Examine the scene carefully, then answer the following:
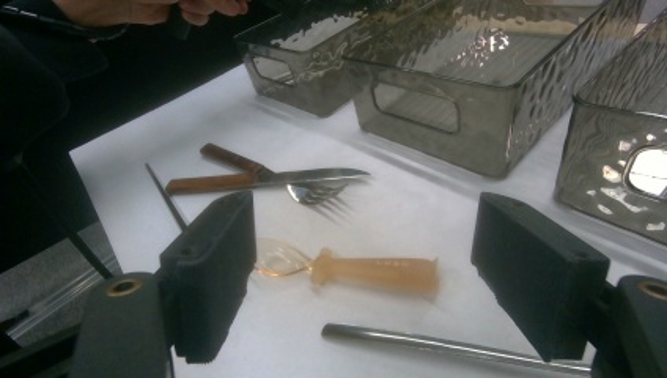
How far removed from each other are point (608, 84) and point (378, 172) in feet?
0.54

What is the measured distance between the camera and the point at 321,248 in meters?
0.25

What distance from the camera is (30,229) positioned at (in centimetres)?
121.9

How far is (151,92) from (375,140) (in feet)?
3.46

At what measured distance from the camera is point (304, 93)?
0.38 metres

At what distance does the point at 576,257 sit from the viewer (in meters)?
0.07

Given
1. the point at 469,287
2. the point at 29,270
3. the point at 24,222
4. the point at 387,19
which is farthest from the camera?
the point at 29,270

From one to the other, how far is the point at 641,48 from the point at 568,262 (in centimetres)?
24.6

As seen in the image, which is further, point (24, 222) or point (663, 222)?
point (24, 222)

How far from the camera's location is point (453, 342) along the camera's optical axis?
6.83 inches

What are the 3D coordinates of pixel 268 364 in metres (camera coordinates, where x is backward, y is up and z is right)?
(-0.193, -0.099, -0.037)

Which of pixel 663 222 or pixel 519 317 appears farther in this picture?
pixel 663 222

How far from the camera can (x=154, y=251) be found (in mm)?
285

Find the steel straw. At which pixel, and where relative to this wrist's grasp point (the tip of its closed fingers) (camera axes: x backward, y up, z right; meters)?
(439, 345), offset (-0.061, -0.073, 0.045)

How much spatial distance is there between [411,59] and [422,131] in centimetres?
12.4

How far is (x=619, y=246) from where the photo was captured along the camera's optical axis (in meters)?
0.20

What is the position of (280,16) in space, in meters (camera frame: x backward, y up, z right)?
(-0.450, 0.228, -0.069)

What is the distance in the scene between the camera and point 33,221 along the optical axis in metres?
1.21
